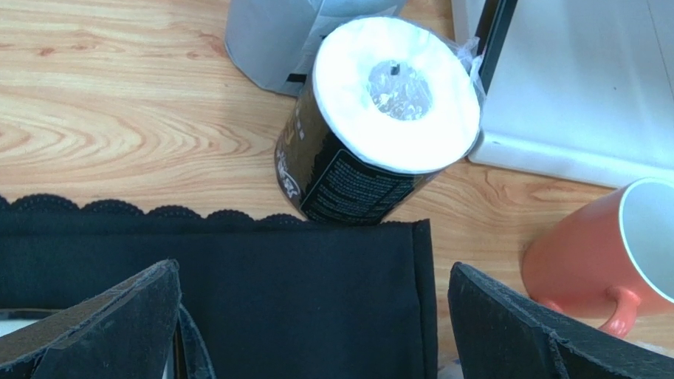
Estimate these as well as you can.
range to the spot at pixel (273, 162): 34 centimeters
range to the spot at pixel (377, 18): 28 centimeters
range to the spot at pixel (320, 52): 26 centimeters
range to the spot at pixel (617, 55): 48 centimeters
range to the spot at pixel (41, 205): 28 centimeters
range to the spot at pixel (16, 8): 32 centimeters
